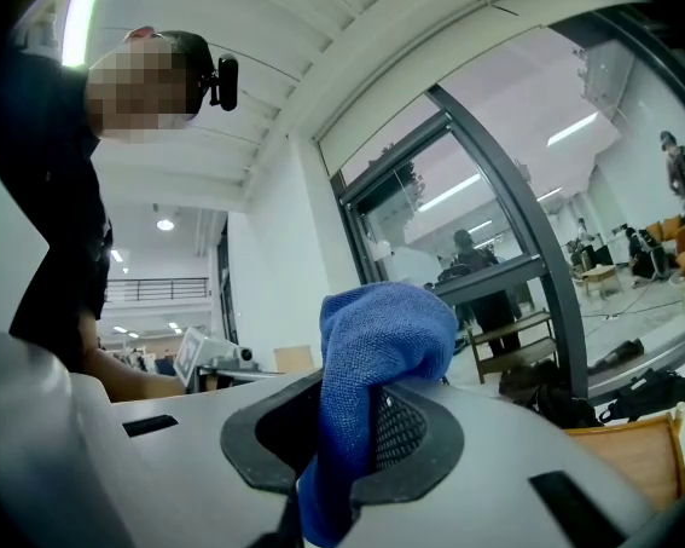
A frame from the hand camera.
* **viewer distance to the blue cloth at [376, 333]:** 8.0 centimetres
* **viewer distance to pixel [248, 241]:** 200.1 centimetres
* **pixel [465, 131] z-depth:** 64.6 centimetres
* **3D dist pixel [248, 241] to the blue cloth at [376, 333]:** 226.4 centimetres
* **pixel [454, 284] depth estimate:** 75.2 centimetres
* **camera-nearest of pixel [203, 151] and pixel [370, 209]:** pixel [370, 209]
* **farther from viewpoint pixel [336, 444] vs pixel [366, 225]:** pixel [366, 225]
